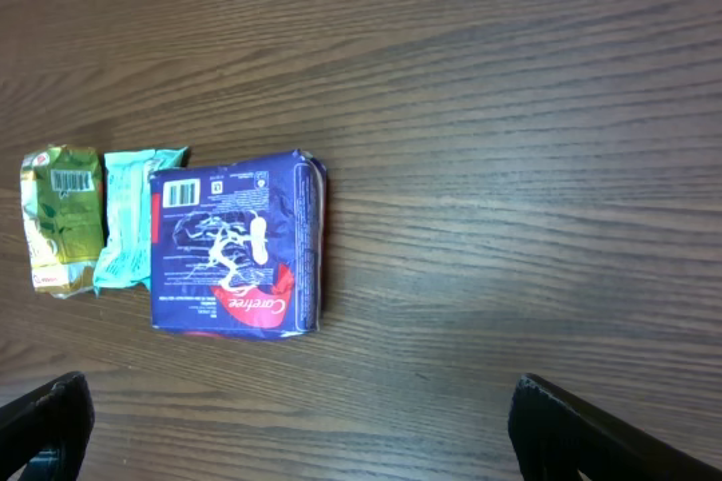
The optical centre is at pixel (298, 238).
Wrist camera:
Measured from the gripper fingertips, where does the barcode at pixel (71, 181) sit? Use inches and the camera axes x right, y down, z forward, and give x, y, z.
(-7.2, -3.2, 10.0)
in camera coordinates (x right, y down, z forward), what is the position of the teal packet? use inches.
(-5.8, 1.1, 14.2)
